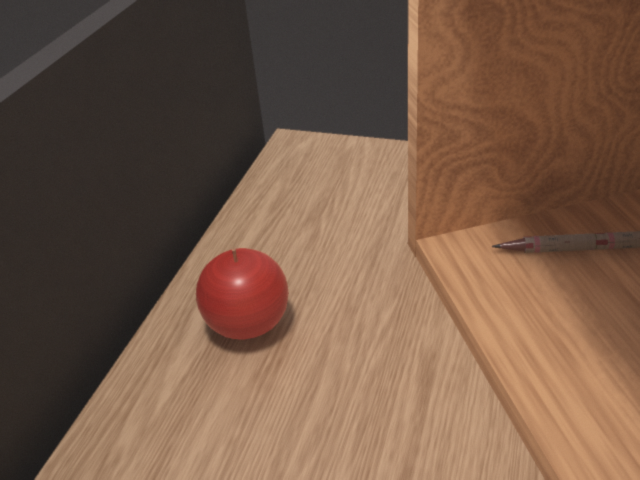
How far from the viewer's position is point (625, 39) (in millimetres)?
481

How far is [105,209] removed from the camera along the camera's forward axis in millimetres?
492

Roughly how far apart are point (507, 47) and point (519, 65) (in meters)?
0.018

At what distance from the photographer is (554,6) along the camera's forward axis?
1.483 ft

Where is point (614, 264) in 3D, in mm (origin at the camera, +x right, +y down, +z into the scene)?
(211, 18, 505)

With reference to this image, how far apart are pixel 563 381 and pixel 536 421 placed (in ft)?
0.119

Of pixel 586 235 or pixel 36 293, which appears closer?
pixel 36 293

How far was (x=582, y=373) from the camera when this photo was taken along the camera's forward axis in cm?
43.1

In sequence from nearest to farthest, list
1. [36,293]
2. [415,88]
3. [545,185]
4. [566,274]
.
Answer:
[36,293] < [415,88] < [566,274] < [545,185]

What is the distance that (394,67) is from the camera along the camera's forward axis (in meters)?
2.219

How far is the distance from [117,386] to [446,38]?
314 mm

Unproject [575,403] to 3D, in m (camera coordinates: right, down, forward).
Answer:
(0.150, 0.096, 0.414)

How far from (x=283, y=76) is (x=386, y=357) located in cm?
185.9

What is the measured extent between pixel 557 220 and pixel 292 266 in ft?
0.689

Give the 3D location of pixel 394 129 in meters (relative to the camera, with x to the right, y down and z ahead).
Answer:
(0.203, -0.302, 1.923)

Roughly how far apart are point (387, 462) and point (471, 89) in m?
0.247

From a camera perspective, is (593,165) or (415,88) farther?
(593,165)

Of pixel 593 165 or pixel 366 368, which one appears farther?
pixel 593 165

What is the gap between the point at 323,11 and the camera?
2631 millimetres

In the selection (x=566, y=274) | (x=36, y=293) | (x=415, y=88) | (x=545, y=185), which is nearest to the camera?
(x=36, y=293)

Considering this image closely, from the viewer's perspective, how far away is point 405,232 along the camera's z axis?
22.79 inches

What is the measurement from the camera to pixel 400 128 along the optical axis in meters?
1.924

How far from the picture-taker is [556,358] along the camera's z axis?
0.442 m
